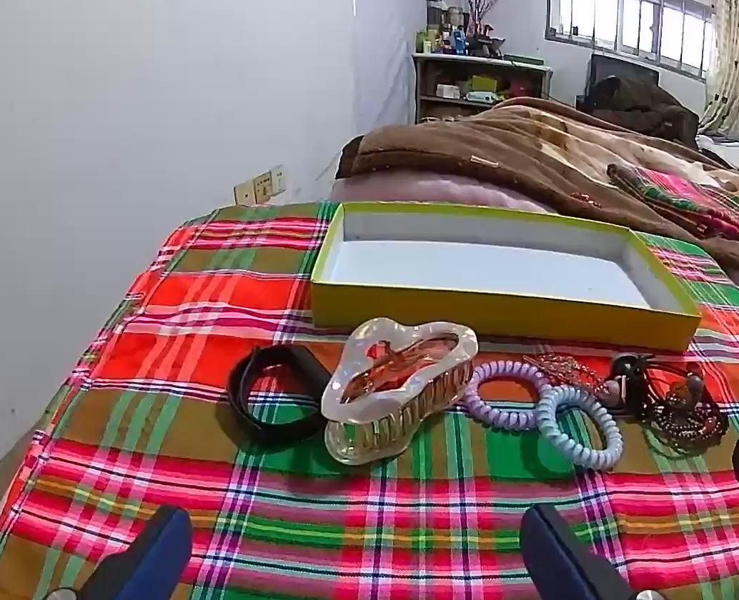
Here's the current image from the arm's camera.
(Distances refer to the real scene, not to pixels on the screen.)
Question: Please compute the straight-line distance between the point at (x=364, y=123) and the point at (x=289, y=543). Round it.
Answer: ~77 inches

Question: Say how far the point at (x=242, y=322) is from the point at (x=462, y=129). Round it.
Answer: ~24 inches

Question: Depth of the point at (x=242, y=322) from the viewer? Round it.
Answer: ~11 inches

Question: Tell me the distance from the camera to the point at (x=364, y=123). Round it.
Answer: ~74 inches

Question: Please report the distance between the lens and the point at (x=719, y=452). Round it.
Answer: ~7 inches

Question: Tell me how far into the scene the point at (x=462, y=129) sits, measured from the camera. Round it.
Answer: ~29 inches

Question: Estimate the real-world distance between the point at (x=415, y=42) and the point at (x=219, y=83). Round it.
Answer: ~60 inches

